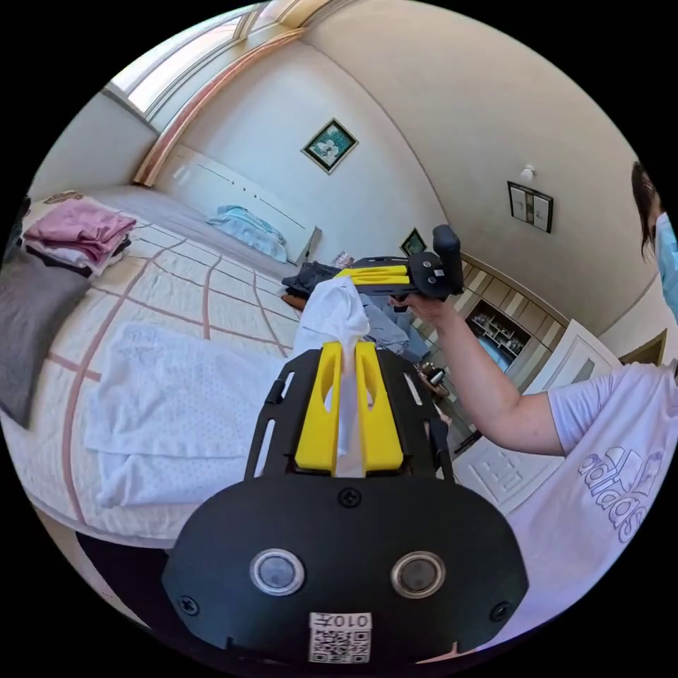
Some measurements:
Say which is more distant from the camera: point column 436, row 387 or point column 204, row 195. point column 436, row 387
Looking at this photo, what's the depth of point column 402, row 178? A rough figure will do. 2.4 m
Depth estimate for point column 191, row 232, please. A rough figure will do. 0.9 m
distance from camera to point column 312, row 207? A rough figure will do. 2.2 m
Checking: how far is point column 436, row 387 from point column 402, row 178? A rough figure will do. 3.2 m
